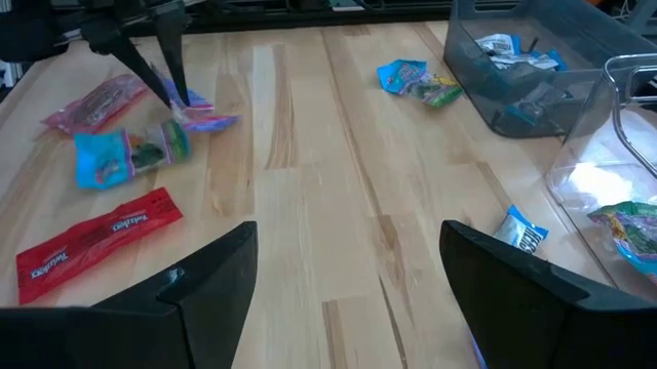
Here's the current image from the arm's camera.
Distance of the spot at 612,213 from the lens?
Answer: roughly 259 mm
Distance of the spot at 77,233 from the lens?
Answer: roughly 252 mm
Distance of the spot at 615,62 from the lens?
Answer: roughly 239 mm
Distance of the spot at 137,272 from the lens?
Answer: roughly 239 mm
Distance of the spot at 548,232 from the lens?
Answer: roughly 268 mm
